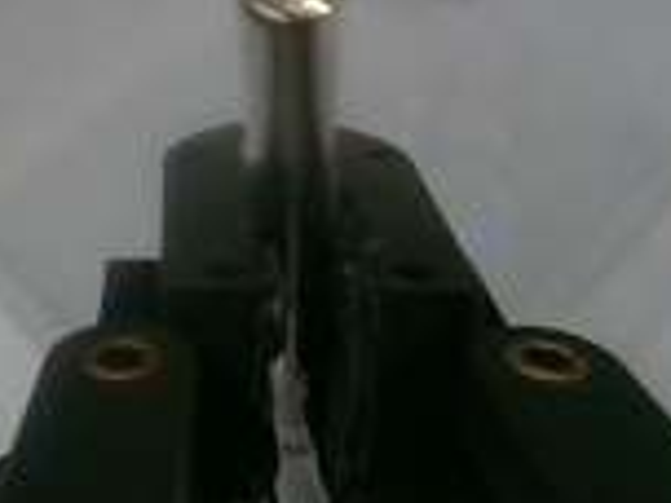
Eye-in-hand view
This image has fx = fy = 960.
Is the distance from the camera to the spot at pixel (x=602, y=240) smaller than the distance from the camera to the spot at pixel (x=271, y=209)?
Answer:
no
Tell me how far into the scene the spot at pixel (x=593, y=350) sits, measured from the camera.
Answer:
~77 millimetres
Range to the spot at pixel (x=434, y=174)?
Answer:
~148 millimetres
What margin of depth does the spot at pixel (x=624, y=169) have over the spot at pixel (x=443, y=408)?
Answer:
~67 millimetres
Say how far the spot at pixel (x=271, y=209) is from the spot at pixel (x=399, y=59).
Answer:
~76 millimetres
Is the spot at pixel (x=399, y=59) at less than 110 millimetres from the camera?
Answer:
no
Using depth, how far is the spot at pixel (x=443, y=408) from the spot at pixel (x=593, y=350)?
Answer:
~12 millimetres
